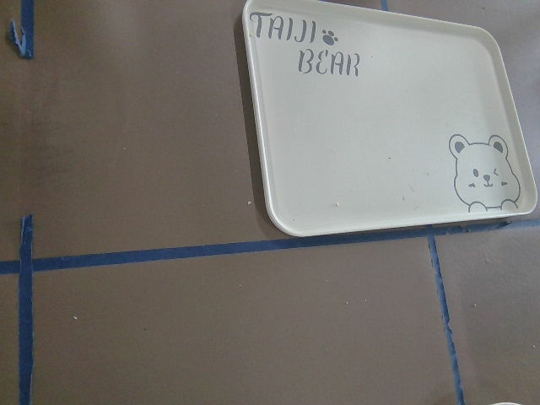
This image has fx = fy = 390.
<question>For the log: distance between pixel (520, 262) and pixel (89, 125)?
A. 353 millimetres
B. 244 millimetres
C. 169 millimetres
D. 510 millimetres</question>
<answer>D.</answer>
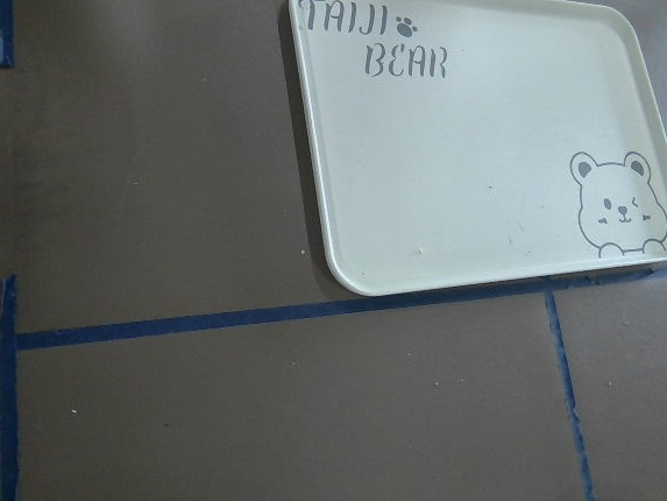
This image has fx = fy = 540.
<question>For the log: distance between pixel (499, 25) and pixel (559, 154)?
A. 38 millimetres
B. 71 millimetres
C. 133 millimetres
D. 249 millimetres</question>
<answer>C.</answer>
